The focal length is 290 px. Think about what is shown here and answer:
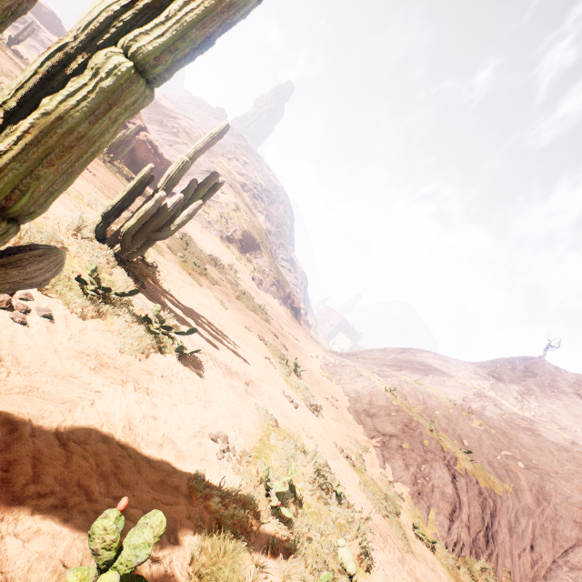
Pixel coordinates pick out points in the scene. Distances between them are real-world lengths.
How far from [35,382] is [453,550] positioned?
1220cm

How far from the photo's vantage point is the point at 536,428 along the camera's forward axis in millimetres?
17703

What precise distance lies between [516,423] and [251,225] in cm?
3645

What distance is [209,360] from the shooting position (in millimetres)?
6238

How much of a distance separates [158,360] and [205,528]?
8.07 ft

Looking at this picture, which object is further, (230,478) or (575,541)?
(575,541)

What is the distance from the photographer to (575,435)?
27281 millimetres

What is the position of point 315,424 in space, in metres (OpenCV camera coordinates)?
(0.74, 4.09, 8.93)

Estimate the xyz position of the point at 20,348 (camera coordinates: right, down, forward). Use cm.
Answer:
(-256, 55, 275)

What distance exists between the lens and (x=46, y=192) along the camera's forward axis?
5.56 feet

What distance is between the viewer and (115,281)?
16.8ft

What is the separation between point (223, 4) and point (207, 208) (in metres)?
34.6

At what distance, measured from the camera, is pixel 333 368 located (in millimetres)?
20656

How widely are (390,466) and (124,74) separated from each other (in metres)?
12.7

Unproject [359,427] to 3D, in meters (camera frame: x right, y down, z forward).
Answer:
(3.05, 6.08, 12.92)

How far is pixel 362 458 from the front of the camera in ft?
32.6

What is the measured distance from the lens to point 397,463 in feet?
35.9

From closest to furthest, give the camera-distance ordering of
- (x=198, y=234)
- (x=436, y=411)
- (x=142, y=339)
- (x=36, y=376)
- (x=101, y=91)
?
(x=101, y=91) < (x=36, y=376) < (x=142, y=339) < (x=436, y=411) < (x=198, y=234)

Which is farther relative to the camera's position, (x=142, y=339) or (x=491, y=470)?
(x=491, y=470)

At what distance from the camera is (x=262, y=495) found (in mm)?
3701

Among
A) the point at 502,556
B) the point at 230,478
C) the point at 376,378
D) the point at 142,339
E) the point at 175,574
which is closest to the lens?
the point at 175,574

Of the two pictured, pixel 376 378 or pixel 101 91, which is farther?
pixel 376 378

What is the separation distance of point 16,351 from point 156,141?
54.0 m
